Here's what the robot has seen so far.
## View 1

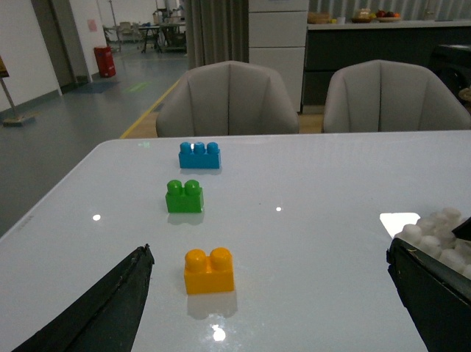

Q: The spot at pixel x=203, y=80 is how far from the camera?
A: 96.2 cm.
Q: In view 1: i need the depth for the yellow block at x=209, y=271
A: 37.3 cm.
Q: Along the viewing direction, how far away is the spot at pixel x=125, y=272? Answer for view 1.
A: 8.4 cm.
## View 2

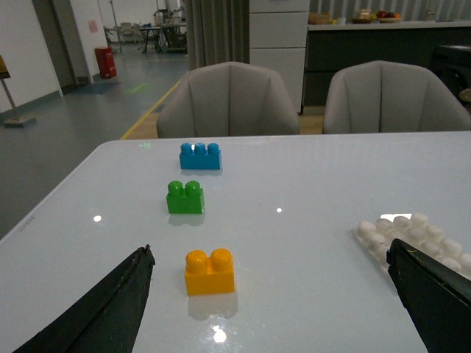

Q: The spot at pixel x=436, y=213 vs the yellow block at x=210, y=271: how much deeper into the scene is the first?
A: 15.4 cm.
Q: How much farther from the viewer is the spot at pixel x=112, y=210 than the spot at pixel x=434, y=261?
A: 48.9 cm.
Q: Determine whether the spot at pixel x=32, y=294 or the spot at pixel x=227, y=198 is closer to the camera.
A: The spot at pixel x=32, y=294.
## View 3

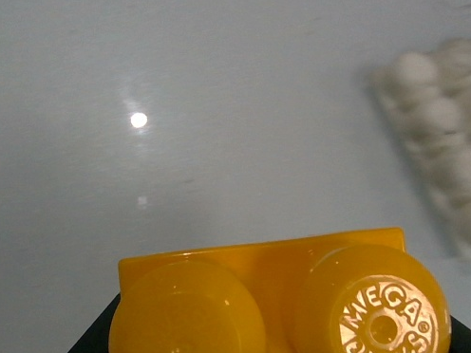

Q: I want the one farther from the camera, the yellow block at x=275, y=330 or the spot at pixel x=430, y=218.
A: The spot at pixel x=430, y=218.
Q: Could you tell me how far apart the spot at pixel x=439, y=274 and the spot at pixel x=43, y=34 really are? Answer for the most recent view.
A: 28.6 cm.
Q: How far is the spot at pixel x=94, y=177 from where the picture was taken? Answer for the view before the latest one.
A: 70.0 cm.
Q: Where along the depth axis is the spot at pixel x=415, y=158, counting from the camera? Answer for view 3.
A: 23.2 cm.
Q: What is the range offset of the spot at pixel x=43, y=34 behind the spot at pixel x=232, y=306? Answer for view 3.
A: 18.9 cm.
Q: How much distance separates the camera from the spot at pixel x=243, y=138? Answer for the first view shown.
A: 89.9 cm.
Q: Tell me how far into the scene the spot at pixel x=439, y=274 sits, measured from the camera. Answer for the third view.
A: 21.1 cm.
